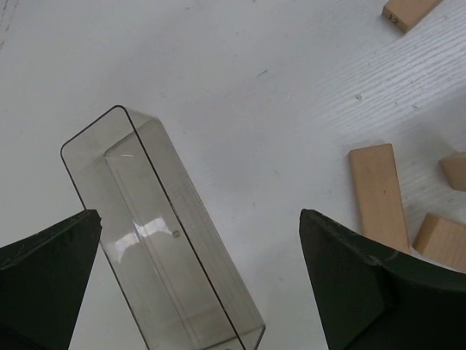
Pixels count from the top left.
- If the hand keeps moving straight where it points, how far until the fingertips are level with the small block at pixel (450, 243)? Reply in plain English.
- Along where the gripper points, the separation between its tips and the small block at pixel (450, 243) is 2.5 centimetres.
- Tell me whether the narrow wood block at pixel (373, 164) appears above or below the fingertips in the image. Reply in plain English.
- In the image, the narrow wood block at pixel (373, 164) is above the fingertips.
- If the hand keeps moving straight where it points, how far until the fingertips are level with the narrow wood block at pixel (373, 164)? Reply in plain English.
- Along where the gripper points, the separation between its tips and the narrow wood block at pixel (373, 164) is 8.6 centimetres.
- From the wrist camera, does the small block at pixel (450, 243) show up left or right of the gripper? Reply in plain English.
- The side of the gripper that the small block at pixel (450, 243) is on is the right.
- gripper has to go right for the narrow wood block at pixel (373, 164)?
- yep
